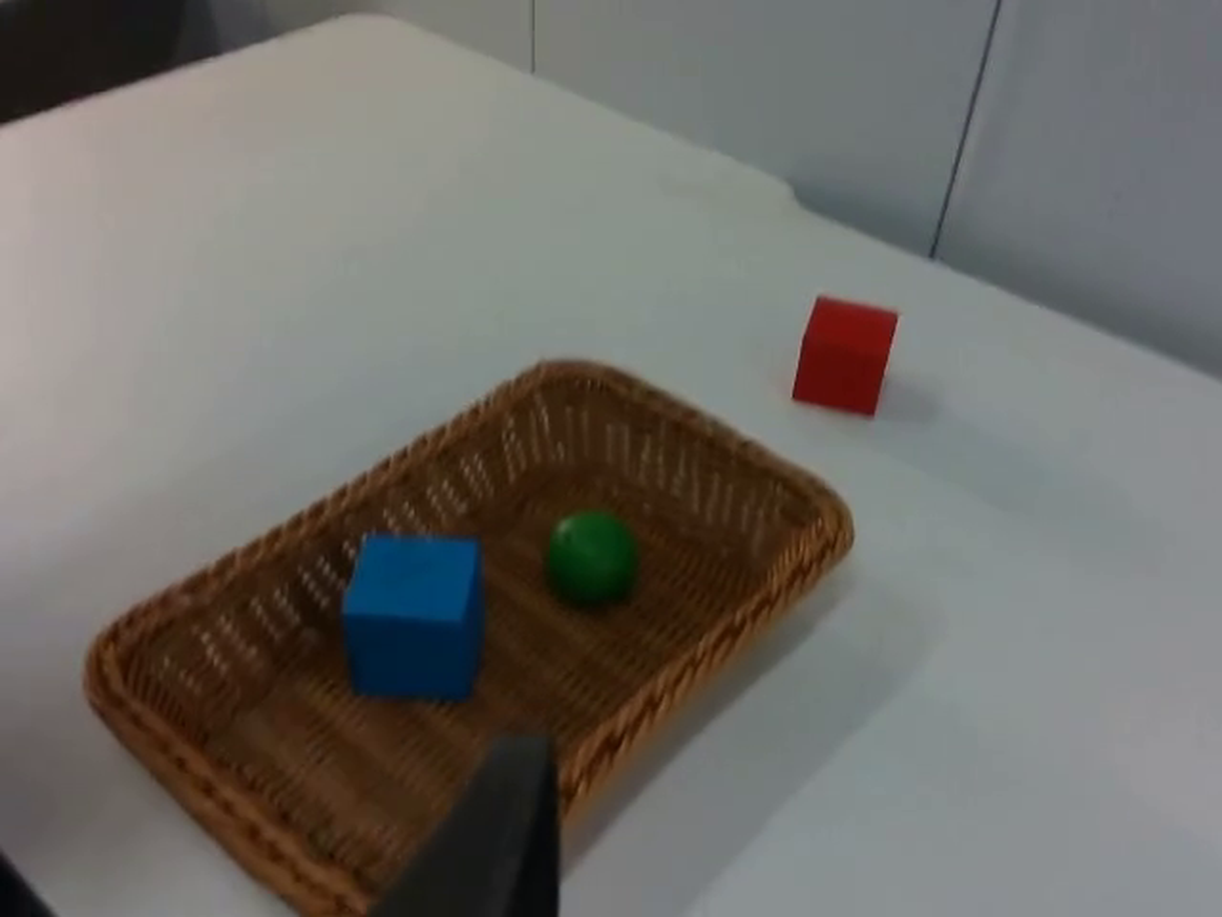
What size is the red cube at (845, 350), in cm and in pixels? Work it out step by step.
Physical span ~ 6.3 cm
Edge pixels: (833, 408), (856, 303)
Span in the image = sqrt((856 - 833)**2 + (408 - 303)**2) = 107 px
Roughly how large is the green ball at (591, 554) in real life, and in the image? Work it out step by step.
Physical span ~ 4.2 cm
Edge pixels: (591, 512), (591, 604)
Span in the image = 604 - 512 = 92 px
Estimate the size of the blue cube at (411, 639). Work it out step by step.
Physical span ~ 6.8 cm
Edge pixels: (408, 696), (417, 537)
Span in the image = sqrt((417 - 408)**2 + (696 - 537)**2) = 159 px
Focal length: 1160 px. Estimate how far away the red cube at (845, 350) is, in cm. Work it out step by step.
Depth = focal length * physical span / span in the image = 1160 * 6.3 / 107 = 68.3 cm
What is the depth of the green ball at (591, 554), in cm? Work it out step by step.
Depth = focal length * physical span / span in the image = 1160 * 4.2 / 92 = 53.0 cm
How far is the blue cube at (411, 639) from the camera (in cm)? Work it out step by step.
Depth = focal length * physical span / span in the image = 1160 * 6.8 / 159 = 49.6 cm
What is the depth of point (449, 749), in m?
0.486
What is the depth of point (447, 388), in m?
0.689
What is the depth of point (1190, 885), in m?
0.469
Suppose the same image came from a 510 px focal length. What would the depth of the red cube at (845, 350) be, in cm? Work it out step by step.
Depth = focal length * physical span / span in the image = 510 * 6.3 / 107 = 30.0 cm
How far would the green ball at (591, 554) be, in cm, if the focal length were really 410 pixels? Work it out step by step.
Depth = focal length * physical span / span in the image = 410 * 4.2 / 92 = 18.7 cm
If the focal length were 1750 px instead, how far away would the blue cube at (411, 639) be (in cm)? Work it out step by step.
Depth = focal length * physical span / span in the image = 1750 * 6.8 / 159 = 74.8 cm
